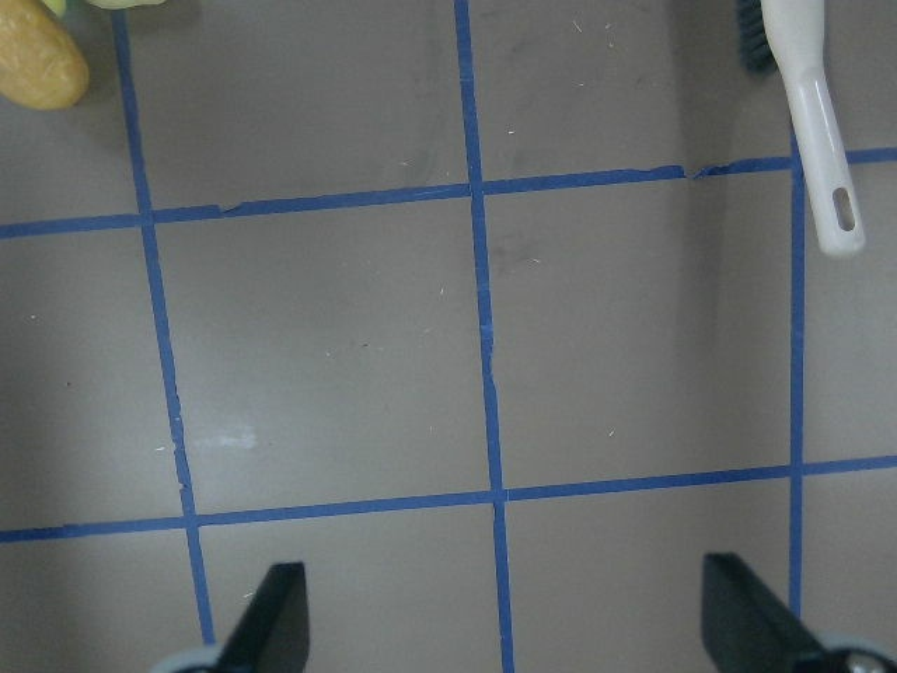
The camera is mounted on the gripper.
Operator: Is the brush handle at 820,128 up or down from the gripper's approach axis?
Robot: Up
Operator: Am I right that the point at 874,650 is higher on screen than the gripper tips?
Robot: No
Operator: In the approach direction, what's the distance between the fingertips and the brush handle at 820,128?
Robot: Around 26.4 centimeters
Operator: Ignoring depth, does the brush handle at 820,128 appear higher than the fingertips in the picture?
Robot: Yes
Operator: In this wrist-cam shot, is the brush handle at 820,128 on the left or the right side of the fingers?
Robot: Right
